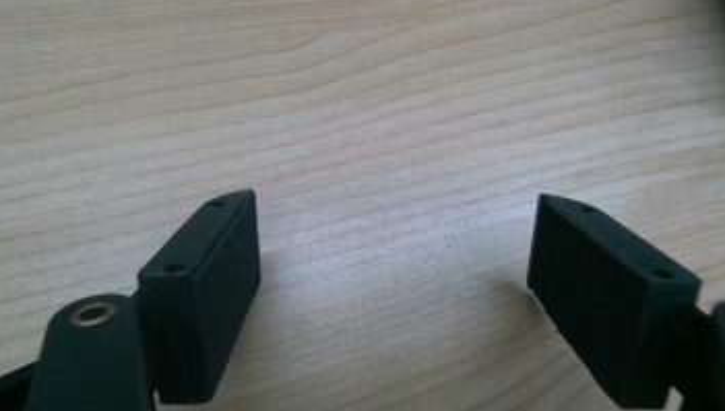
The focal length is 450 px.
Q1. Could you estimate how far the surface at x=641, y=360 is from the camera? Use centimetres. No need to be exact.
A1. 7

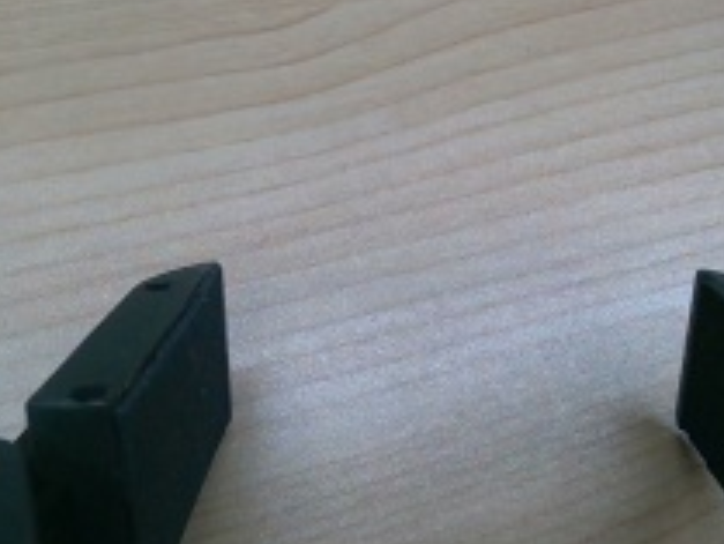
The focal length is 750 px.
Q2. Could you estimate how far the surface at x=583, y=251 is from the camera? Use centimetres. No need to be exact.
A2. 12

